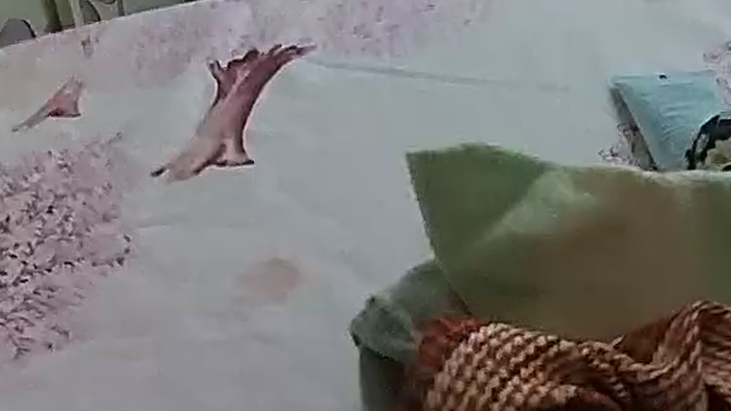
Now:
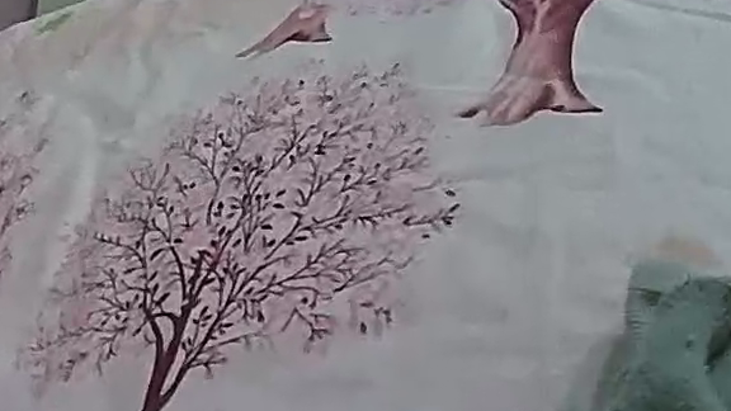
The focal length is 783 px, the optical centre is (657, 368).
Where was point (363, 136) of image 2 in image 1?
[81, 196]
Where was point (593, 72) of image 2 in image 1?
[260, 130]
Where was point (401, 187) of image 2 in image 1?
[97, 236]
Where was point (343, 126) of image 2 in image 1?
[70, 188]
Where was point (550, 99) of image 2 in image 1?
[219, 156]
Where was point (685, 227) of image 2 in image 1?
[285, 252]
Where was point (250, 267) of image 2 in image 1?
out of view
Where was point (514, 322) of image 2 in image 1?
[145, 335]
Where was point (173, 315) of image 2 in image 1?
out of view
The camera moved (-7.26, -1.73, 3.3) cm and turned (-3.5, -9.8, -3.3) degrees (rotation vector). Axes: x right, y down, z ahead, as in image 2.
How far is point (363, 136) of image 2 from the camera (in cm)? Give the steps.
Match in image 1: (81, 196)
Lens distortion: too large to triangulate
Depth: about 20.4 cm
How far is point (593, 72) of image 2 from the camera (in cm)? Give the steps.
Match in image 1: (260, 130)
Lens distortion: too large to triangulate
Depth: about 22.2 cm
